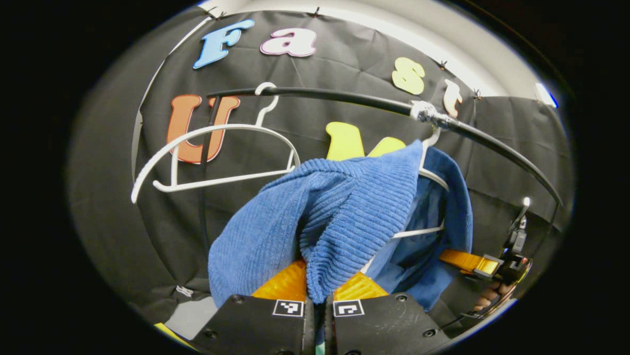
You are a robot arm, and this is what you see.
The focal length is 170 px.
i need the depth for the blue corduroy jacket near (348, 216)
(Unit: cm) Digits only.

10.0

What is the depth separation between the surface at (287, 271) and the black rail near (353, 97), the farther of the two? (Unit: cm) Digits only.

8.3

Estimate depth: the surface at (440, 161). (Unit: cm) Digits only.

16.0

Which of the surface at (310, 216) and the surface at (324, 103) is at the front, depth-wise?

surface at (310, 216)

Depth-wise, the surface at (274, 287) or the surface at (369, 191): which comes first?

surface at (274, 287)

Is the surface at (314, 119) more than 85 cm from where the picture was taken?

No

